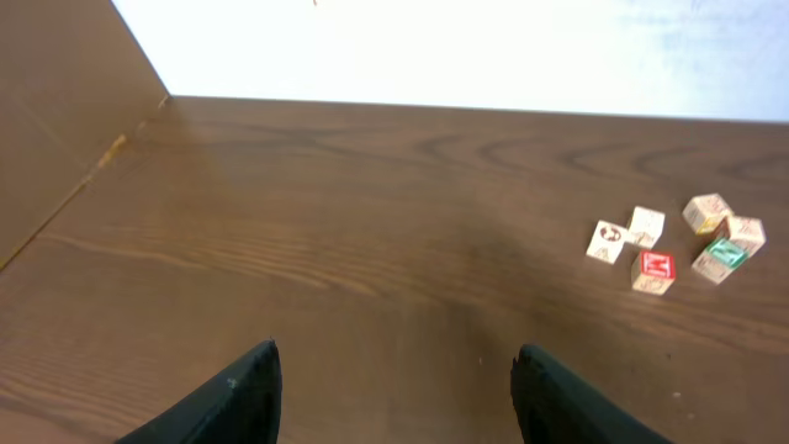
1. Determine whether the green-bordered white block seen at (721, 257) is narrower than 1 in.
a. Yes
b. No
b.
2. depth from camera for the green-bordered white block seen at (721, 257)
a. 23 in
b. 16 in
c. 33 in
b.
